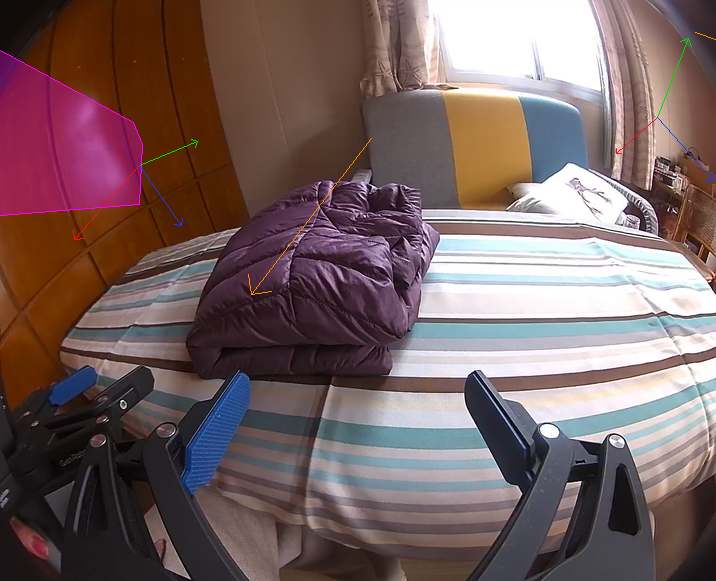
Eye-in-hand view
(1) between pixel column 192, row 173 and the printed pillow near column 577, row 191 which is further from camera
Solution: Pixel column 192, row 173.
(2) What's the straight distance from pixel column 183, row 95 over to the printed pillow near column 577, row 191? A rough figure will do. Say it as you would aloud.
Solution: One thousand eight hundred seventy-one millimetres.
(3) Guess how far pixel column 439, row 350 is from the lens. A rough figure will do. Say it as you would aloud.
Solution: Two hundred fifty-six millimetres.
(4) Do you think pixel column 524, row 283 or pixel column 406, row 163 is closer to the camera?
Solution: Pixel column 524, row 283.
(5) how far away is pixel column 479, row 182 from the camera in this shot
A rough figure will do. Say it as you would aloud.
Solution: One thousand fifty-one millimetres.
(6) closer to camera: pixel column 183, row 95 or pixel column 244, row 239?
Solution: Pixel column 244, row 239.
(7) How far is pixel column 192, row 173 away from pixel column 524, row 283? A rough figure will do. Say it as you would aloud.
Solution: One thousand five hundred forty-eight millimetres.
